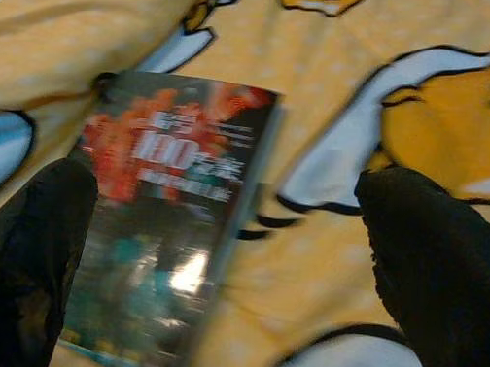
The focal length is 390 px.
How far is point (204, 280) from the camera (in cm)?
21.7
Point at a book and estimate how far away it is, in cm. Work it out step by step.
Location: (171, 227)
Endpoints: (101, 363), (198, 79)
Apparent size = sqrt((198 - 101)^2 + (363 - 79)^2) = 300 px
Physical size ≈ 19.2 cm
Distance = focal length * physical size / apparent size = 390 * 19.2 / 300 = 25.0 cm
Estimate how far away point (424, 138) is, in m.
0.239
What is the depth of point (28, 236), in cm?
6.8
